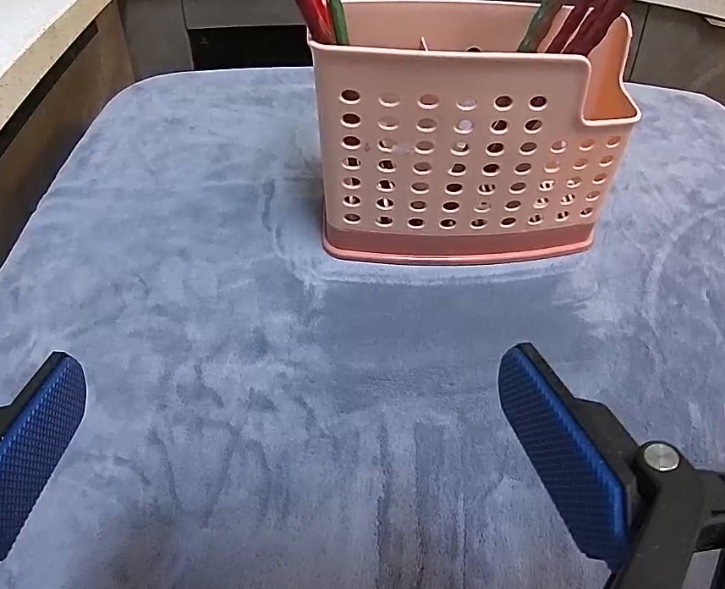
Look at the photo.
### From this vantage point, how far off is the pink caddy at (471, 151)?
Approximately 25.9 cm

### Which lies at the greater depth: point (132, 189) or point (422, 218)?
Point (132, 189)

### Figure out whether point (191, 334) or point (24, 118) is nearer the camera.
Point (191, 334)

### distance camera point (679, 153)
Approximately 40.4 cm

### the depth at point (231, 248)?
Approximately 32.9 cm

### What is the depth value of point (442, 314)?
Approximately 30.3 cm

